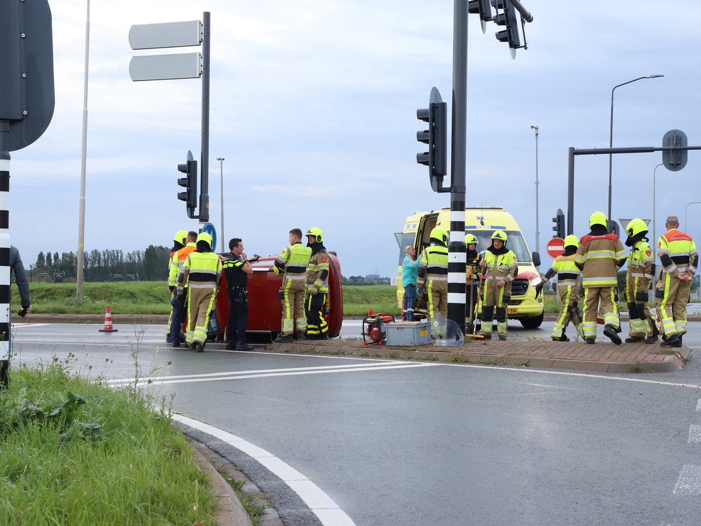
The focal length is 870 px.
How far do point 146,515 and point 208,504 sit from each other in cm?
43

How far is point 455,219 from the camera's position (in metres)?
13.1

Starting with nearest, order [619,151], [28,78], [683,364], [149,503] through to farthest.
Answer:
[149,503]
[28,78]
[683,364]
[619,151]

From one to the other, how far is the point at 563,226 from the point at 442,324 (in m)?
13.9

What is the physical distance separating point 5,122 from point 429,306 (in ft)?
32.7

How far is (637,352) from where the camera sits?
38.6 ft

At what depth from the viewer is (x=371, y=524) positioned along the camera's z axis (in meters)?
4.58

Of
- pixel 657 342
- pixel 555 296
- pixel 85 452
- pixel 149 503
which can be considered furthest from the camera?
pixel 555 296

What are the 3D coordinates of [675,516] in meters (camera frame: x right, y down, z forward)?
(1.74, 1.36, 4.66)

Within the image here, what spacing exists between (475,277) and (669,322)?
4272mm

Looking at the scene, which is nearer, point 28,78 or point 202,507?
point 202,507

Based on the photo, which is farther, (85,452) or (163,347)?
(163,347)

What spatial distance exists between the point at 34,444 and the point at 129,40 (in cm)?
1369

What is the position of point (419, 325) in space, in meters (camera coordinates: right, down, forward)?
(1.09, 0.98, 13.64)

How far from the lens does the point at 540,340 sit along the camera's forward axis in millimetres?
14112

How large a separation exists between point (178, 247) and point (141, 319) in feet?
29.7

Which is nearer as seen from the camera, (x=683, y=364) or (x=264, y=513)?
(x=264, y=513)

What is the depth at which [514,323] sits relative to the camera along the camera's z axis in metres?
22.6

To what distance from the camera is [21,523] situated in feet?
12.5

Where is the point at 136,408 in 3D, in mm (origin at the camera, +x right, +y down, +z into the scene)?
(-1560, 1059, 6307)

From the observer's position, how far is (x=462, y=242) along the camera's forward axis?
13.1 meters

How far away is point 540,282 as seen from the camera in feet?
52.1

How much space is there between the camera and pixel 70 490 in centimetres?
422
